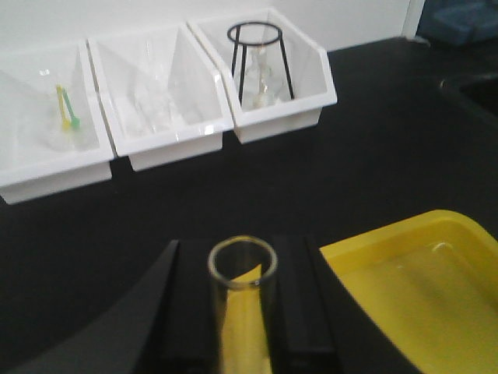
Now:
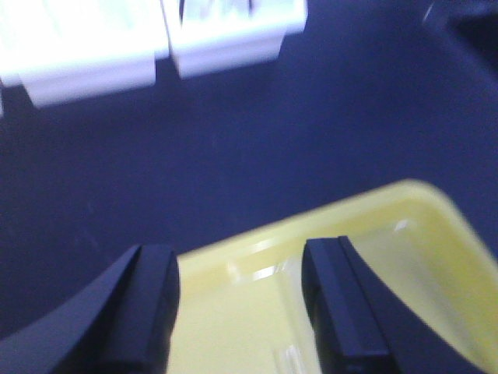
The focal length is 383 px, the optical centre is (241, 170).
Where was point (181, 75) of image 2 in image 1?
[241, 142]
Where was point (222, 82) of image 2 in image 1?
[274, 145]
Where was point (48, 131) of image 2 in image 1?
[145, 186]
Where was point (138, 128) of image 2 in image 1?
[212, 181]
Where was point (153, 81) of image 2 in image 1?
[221, 147]
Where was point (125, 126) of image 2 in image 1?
[202, 181]
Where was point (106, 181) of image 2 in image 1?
[190, 221]
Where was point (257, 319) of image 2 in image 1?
hidden
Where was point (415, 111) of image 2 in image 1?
[438, 159]
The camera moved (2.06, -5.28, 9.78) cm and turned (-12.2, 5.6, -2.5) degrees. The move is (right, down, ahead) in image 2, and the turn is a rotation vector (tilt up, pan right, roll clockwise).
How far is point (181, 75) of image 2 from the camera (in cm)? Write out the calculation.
Match in image 1: (241, 142)
Lens distortion: small
Without the rotation = (241, 142) rotated by (12.2, -5.6, 2.5) degrees = (206, 56)
Disparity in x = 206 - 181 = 25 px
Pixels from centre = 206 - 241 = -35 px
Depth = (focal length * move right - pixels from centre * move ahead) / disparity = (383 * 2.06 - (-35) * 9.78) / 25 = (788.98 - (-342.3)) / 25 = 1131.28 / 25 = 45.3 cm
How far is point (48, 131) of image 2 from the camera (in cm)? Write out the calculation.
Match in image 1: (145, 186)
Lens distortion: small
Without the rotation = (145, 186) rotated by (12.2, -5.6, 2.5) degrees = (103, 98)
Disparity in x = 103 - 48 = 55 px
Pixels from centre = 103 - 241 = -138 px
Depth = (focal length * move right - pixels from centre * move ahead) / disparity = (383 * 2.06 - (-138) * 9.78) / 55 = (788.98 - (-1349.64)) / 55 = 2138.62 / 55 = 38.9 cm
